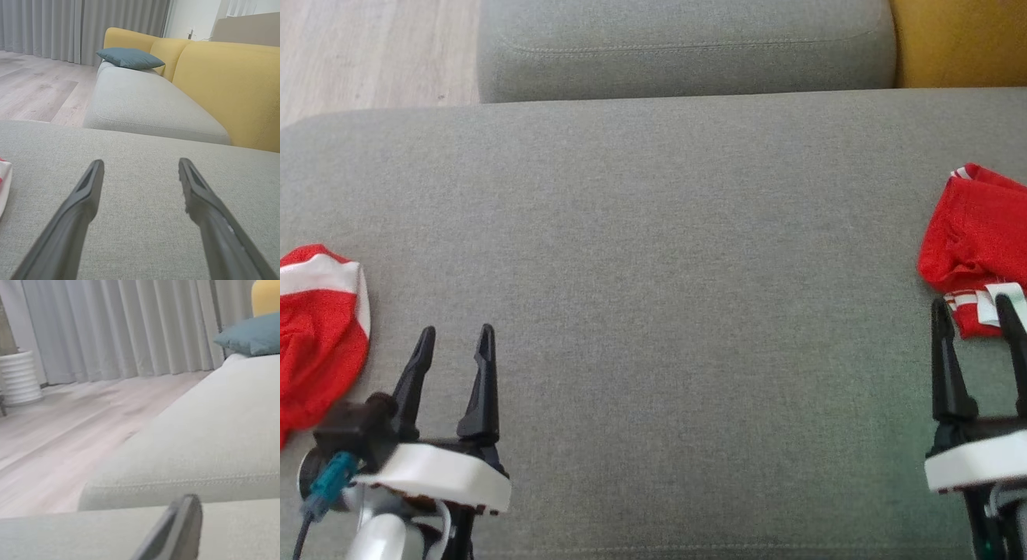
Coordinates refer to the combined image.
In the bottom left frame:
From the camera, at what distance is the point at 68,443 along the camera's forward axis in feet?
7.86

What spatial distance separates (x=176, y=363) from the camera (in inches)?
159.53

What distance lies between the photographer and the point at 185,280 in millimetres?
3841

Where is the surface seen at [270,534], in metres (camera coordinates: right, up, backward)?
(0.111, -0.100, -0.380)

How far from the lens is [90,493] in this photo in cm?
75.7

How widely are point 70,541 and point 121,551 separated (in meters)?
0.07

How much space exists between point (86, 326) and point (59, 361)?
16.17 inches

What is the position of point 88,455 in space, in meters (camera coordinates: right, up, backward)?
(-0.211, -0.160, -2.133)

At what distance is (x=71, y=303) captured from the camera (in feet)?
13.94

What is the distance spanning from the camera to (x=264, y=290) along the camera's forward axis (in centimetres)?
287.2

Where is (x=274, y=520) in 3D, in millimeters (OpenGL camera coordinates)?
(123, -94, -407)

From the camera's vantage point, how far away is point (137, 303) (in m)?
4.04

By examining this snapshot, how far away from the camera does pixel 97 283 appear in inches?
162.32

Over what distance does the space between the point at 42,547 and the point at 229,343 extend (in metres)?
1.54

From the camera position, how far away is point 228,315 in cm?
380.5

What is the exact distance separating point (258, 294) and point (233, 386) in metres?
1.98

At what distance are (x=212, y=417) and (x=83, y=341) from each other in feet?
11.63
